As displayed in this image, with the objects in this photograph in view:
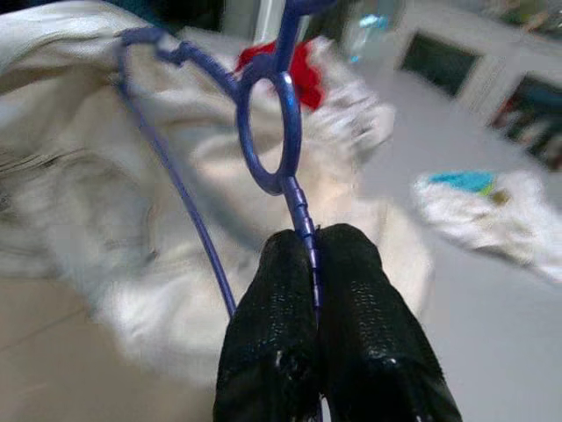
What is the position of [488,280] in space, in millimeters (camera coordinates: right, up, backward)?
(245, -84, -410)

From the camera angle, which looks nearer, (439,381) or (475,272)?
(439,381)

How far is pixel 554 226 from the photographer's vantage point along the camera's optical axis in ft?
1.584

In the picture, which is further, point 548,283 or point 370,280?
point 548,283

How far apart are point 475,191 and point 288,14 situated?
526 mm

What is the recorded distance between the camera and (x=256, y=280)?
0.240ft

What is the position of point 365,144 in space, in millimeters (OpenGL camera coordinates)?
(141, 105, -575)

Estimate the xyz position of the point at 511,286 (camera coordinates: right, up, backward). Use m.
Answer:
(0.275, -0.091, -0.414)

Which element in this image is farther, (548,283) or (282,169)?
(548,283)

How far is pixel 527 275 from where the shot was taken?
1.438 feet

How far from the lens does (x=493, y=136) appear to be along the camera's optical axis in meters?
0.904

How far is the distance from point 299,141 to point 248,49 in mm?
533

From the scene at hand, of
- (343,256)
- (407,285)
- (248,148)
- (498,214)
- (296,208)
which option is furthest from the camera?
(498,214)

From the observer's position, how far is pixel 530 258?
44.1 cm

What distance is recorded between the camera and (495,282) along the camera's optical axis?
41.1 centimetres

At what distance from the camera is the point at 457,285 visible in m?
0.390

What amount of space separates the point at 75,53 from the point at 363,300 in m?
0.213

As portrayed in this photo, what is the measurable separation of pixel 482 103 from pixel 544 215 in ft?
2.865

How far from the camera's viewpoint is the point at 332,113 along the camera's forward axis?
52.6 cm

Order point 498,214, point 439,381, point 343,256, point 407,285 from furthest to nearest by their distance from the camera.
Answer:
1. point 498,214
2. point 407,285
3. point 343,256
4. point 439,381

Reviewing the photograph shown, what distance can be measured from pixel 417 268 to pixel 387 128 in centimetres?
35.4

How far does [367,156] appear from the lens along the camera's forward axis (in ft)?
1.945

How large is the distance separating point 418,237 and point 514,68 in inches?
39.84
